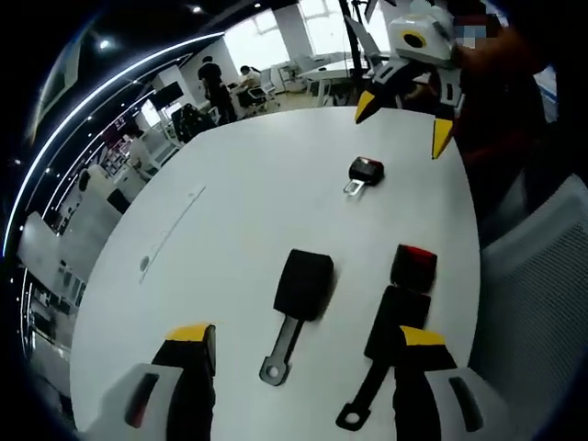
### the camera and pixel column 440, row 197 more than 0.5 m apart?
No

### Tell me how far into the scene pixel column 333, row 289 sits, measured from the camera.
0.217 m

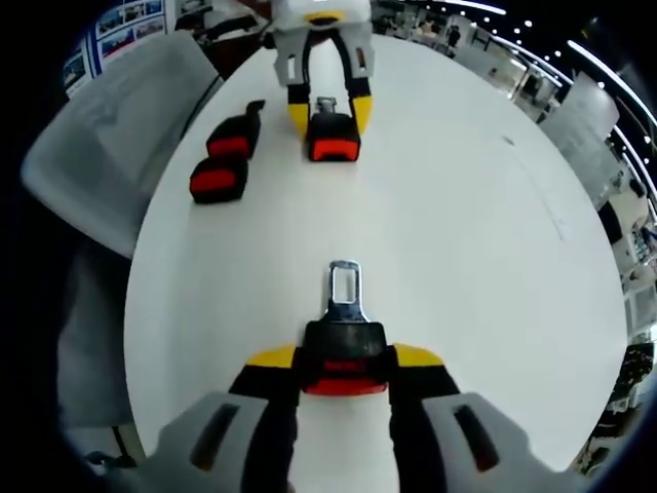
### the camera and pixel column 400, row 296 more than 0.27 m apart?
No

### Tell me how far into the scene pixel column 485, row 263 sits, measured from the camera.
0.171 m

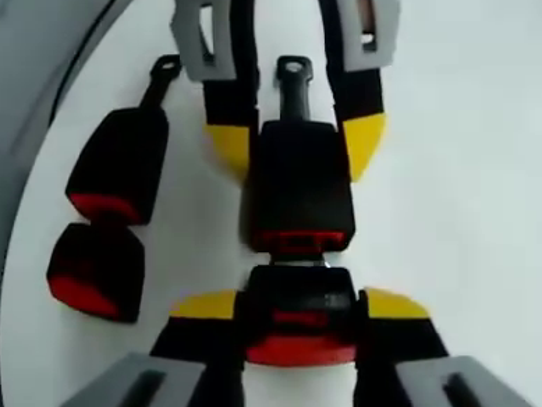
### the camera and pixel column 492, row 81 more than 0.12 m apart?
Yes

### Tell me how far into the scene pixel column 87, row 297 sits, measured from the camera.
0.118 m

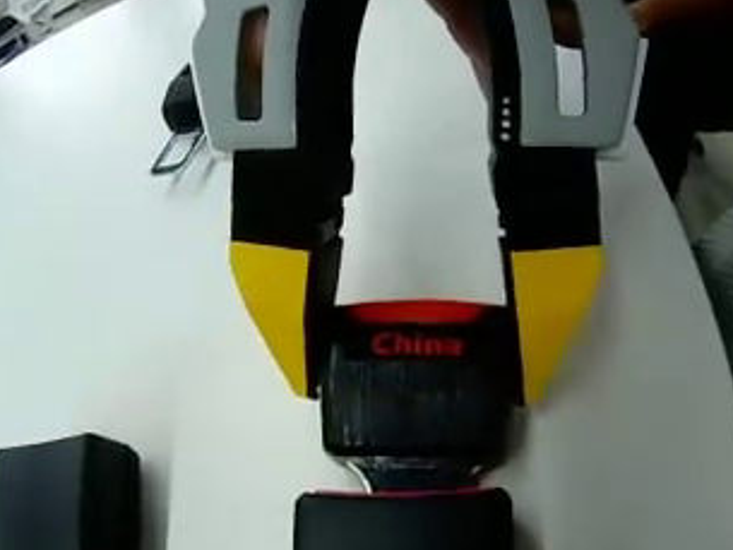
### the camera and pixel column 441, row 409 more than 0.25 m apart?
No

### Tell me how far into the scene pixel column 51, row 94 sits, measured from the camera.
0.362 m

